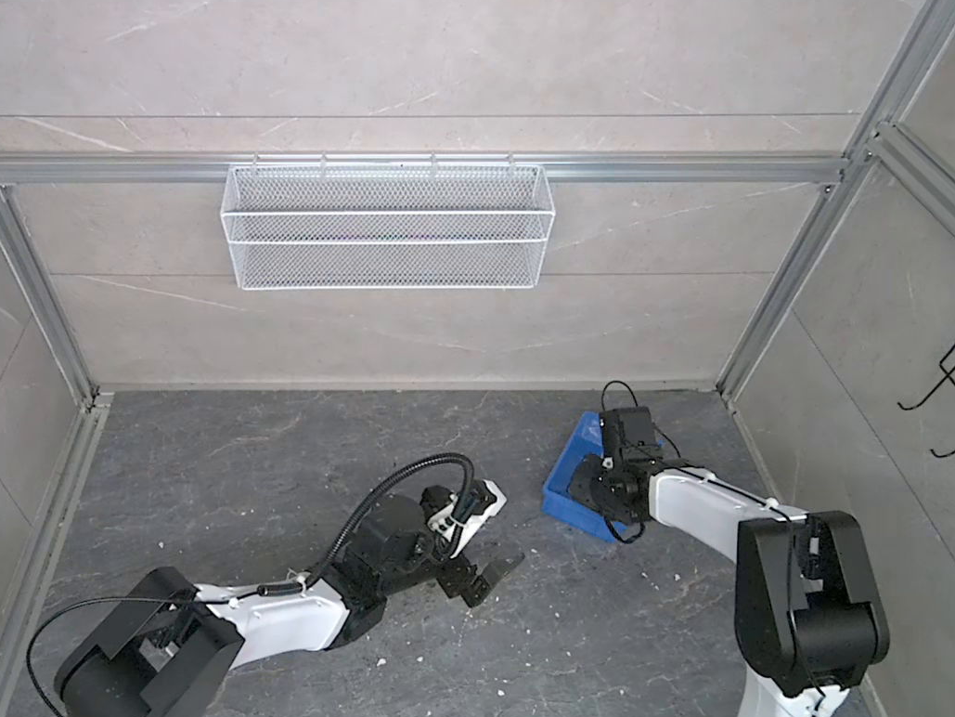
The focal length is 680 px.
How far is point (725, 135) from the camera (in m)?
0.93
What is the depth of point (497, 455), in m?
1.14
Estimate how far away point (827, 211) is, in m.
0.98
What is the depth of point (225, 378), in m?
1.27
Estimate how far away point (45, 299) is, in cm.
108.9
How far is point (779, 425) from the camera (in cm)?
116.7
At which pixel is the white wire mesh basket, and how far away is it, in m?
(303, 237), 0.900 m
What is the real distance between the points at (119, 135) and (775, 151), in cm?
90.2
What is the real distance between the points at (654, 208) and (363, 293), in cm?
46.1
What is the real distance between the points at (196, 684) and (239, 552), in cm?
54.9
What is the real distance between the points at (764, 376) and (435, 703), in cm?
83.8
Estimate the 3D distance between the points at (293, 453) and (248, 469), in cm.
8.0
